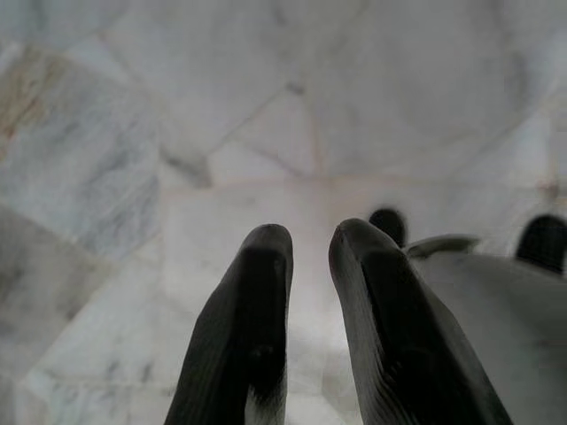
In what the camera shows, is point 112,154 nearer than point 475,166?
No

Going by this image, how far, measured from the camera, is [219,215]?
690mm

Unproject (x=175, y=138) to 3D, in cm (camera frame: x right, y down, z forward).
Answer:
(-21.5, -13.6, 69.3)

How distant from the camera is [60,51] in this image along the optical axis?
0.778 meters

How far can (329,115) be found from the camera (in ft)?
2.143

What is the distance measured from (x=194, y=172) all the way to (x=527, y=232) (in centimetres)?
60.7

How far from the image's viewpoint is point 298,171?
666 mm

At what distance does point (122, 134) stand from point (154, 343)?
1.388ft

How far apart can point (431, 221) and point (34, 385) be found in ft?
3.046

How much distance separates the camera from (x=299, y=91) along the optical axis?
65.7cm

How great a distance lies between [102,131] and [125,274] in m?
0.292

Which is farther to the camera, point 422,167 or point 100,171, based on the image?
point 100,171

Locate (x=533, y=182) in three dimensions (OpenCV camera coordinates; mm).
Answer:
(424, -46, 625)

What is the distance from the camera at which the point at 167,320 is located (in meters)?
0.720

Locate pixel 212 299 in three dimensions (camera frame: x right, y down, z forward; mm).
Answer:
(-15, 18, 71)

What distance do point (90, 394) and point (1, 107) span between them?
0.651 meters

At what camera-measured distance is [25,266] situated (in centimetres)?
81.2

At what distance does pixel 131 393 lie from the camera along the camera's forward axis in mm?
748

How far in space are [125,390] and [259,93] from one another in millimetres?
665

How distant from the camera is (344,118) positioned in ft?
2.134

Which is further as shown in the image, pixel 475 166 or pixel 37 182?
pixel 37 182
